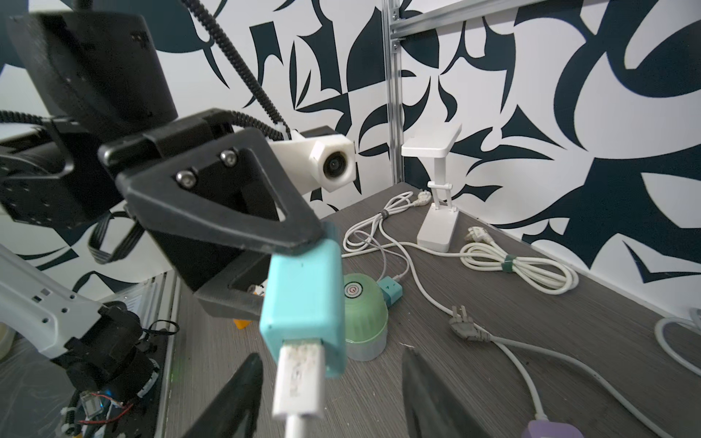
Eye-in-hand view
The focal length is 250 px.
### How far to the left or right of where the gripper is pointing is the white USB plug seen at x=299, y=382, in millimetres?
left: 11

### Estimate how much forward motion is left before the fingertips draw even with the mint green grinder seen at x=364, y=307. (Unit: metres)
0.18

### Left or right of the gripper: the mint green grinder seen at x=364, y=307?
right

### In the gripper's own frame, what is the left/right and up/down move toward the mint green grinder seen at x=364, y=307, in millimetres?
right: 34 / down: 155

